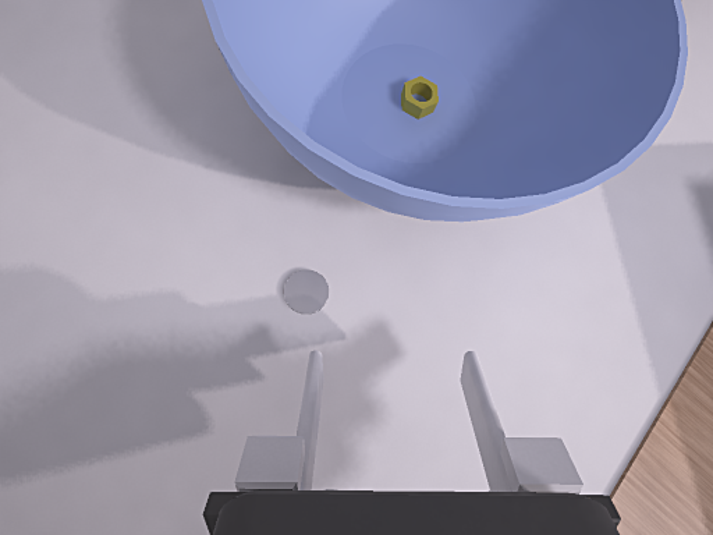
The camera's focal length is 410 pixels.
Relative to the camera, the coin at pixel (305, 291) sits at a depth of 0.17 meters.
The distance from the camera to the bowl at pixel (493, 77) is 0.21 meters.
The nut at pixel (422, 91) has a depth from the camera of 0.20 meters.
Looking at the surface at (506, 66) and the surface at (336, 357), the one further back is the surface at (506, 66).
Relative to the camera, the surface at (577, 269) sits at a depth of 0.19 meters.
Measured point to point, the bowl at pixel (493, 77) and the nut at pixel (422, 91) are 0.04 meters apart.
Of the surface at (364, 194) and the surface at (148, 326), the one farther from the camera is the surface at (148, 326).
